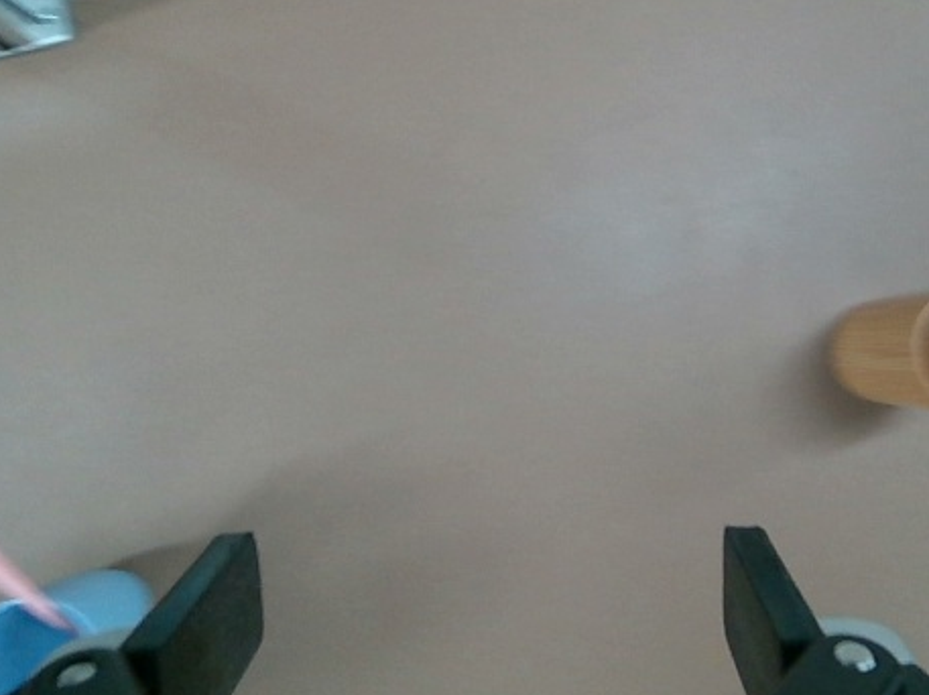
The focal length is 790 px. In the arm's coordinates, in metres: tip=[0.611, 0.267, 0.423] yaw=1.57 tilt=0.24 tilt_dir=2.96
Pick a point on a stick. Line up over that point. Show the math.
Stick: pixel (13, 582)
Where the gripper would land: (502, 405)
Gap right in the image ≈ -0.288 m
Gap up in the image ≈ -0.090 m
Image right, in the arm's axes = (cos(yaw), sin(yaw)) = (cos(1.57), sin(1.57)) = (0.001, 1.000)
Image up, in the arm's axes = (-sin(yaw), cos(yaw)) = (-1.000, 0.001)
Move = gap right · image right + gap up · image up = -0.288 · (0.001, 1.000) + (-0.090) · (-1.000, 0.001) = (0.090, -0.288) m
New position = tip + move = (0.611, 0.267) + (0.090, -0.288) = (0.701, -0.021) m
Distance to move = √(0.090² + (-0.288)²) = 0.302 m
Lined up already (within 0.02 m)? 0.302 ≥ 0.02, so no
